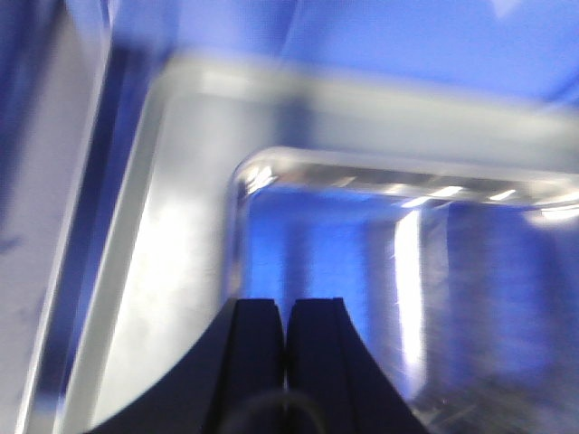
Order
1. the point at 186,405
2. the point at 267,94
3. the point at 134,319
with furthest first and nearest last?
1. the point at 267,94
2. the point at 134,319
3. the point at 186,405

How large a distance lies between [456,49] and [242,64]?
0.124m

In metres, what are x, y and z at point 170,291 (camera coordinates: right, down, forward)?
(-0.053, 0.047, 0.225)

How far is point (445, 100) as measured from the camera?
30.0 cm

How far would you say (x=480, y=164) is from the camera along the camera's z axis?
0.941 feet

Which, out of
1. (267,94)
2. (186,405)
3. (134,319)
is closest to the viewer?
(186,405)

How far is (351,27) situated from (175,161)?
0.120m

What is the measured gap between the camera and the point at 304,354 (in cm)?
8.8

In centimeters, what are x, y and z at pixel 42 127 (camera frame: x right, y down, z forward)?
(-12.3, -3.7, 23.7)

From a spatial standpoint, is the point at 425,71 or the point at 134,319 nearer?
the point at 134,319

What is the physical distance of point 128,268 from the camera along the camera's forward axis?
225 mm

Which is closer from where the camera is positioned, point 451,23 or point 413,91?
point 451,23

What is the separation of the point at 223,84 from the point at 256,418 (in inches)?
8.87

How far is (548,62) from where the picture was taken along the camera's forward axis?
267 millimetres

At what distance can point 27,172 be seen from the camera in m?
0.226

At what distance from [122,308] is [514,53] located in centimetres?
25.7

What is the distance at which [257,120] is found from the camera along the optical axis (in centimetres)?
27.1

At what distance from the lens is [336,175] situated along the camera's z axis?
0.243 metres

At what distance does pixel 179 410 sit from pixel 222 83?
22.7cm

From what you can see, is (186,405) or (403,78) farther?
(403,78)

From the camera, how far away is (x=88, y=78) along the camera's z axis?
0.251 m

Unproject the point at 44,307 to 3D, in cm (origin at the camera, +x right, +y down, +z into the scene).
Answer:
(-10.3, 4.9, 20.2)

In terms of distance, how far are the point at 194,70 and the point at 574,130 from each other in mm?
258
